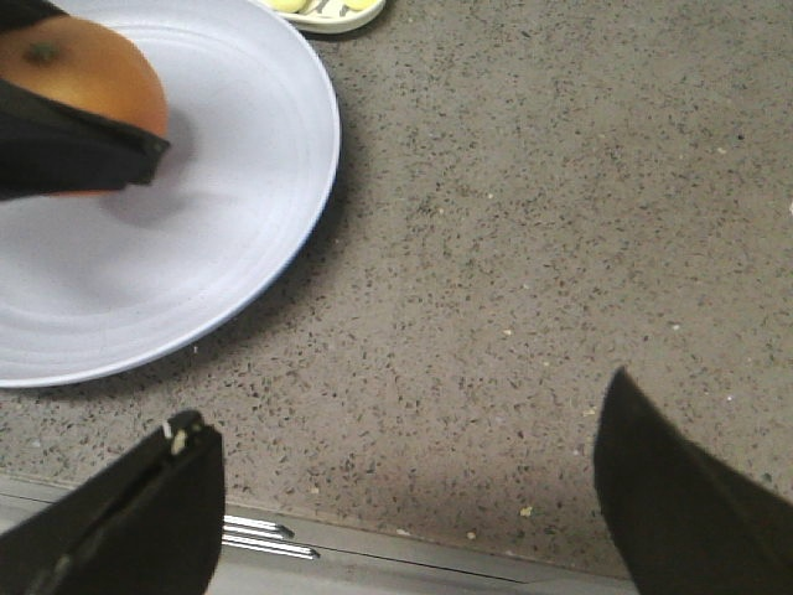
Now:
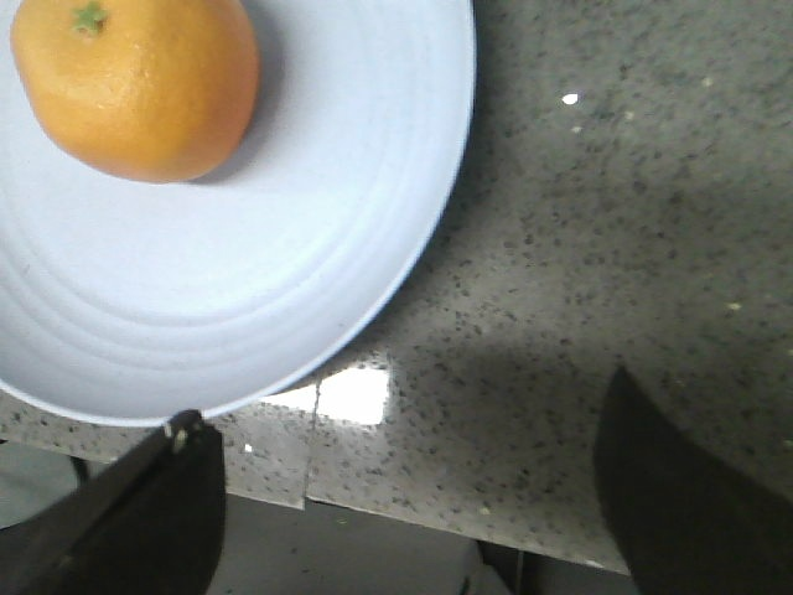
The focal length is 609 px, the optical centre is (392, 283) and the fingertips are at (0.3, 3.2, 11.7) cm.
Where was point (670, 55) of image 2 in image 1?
[468, 179]
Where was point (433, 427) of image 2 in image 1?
[278, 421]
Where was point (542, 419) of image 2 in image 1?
[369, 413]
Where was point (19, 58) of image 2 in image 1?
out of view
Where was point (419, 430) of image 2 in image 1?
[266, 425]
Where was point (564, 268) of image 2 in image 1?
[394, 304]
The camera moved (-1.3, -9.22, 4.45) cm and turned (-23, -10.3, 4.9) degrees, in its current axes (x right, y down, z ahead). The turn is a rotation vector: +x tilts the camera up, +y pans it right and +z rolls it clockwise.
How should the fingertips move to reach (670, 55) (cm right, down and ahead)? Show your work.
Same point in image 1: (468, 179)
Lens distortion: small
Without the rotation = (468, 179) rotated by (23, 10.3, -4.9) degrees = (585, -134)
Parallax in y = -134 − 55 = -189 px
Pixels from centre = -134 − 283 = -417 px
Depth = (focal length × move down − pixels from centre × move ahead) / parallax = (609 × (-9.22) − (-417) × 4.45) / (-189) = (-5614.98 − (-1855.65)) / (-189) = -3759.33 / (-189) = 19.9 cm
Right of the camera ≈ 8.9 cm
Down from the camera ≈ -7.3 cm
Offset = (right, down, depth) − fingertips = (8.9, -7.3, 19.9) − (0.3, 3.2, 11.7) = (8.6, -10.5, 8.2) cm
If I closed now, would that point be between the fingertips? no
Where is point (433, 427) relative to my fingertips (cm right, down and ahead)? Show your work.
Same point in image 1: (278, 421)
Lens distortion: small
Without the rotation = (278, 421) rotated by (23, 10.3, -4.9) degrees = (392, 177)
Parallax in y = 177 − 427 = -250 px
Pixels from centre = 177 − 283 = -106 px
Depth = (focal length × move down − pixels from centre × move ahead) / parallax = (609 × (-9.22) − (-106) × 4.45) / (-250) = (-5614.98 − (-471.7)) / (-250) = -5143.28 / (-250) = 20.6 cm
Right of the camera = (x − centre x) × depth / focal length = (433 − 392) × 20.6 / 609 = 1.4 cm
Down from the camera = (y − centre y) × depth / focal length = (427 − 283) × 20.6 / 609 = 4.9 cm
Offset = (right, down, depth) − fingertips = (1.4, 4.9, 20.6) − (0.3, 3.2, 11.7) = (1.1, 1.7, 8.9) cm
If I closed now, would that point be between the fingertips? no
